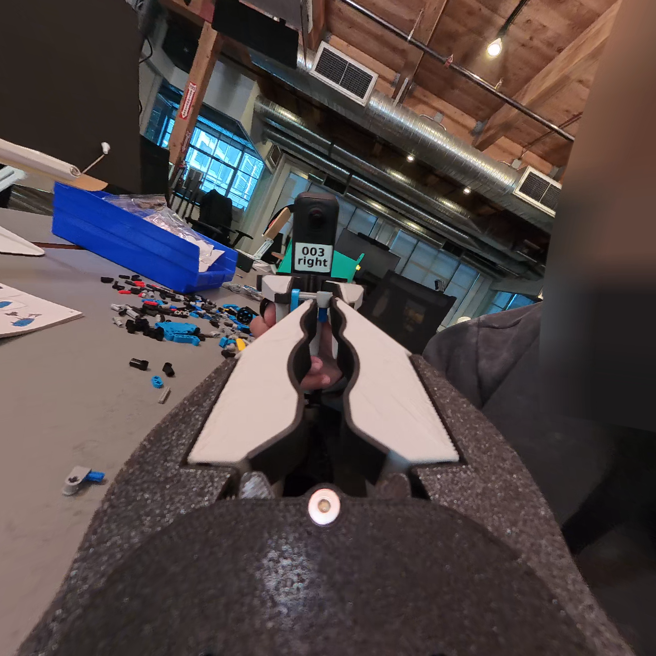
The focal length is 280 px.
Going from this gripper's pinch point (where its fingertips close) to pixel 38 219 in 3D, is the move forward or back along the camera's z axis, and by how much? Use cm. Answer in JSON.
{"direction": "forward", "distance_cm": 40.2}

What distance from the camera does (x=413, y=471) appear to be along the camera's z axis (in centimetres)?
6.2

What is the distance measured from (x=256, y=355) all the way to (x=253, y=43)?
3.312 feet

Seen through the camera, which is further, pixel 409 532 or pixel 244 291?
pixel 244 291

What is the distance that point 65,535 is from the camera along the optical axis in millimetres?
140

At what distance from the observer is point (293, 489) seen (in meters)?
0.227

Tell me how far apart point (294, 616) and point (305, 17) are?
969mm

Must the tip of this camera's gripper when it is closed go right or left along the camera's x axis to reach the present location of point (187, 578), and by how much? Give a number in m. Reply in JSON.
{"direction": "left", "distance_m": 0.022}

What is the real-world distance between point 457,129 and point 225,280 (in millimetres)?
4421

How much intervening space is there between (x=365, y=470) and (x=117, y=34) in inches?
27.70

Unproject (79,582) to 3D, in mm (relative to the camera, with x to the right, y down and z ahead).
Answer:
(-41, 42, 45)

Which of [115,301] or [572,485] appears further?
[115,301]

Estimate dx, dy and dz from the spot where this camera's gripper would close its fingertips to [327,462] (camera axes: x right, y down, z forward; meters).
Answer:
(-0.001, 0.141, 0.108)

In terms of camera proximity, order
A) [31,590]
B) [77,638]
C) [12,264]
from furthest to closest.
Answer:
[12,264] → [31,590] → [77,638]

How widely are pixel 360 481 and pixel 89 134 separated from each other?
23.38 inches

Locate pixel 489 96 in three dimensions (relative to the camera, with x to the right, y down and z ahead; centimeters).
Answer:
(187.8, -268.8, 320.1)

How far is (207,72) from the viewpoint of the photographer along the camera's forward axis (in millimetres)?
3702

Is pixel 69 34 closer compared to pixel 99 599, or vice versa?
pixel 99 599

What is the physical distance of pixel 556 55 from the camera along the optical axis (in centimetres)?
251.0

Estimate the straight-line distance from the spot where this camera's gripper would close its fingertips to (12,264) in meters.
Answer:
0.460

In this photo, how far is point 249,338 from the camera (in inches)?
19.09

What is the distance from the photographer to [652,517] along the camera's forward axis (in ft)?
0.696

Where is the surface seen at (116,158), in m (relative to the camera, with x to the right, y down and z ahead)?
(-0.349, -0.280, 0.454)

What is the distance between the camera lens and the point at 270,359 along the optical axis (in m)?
0.093

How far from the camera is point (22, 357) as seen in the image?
0.228m

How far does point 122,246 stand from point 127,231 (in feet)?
0.102

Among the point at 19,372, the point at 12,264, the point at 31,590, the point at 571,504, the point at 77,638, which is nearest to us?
the point at 77,638
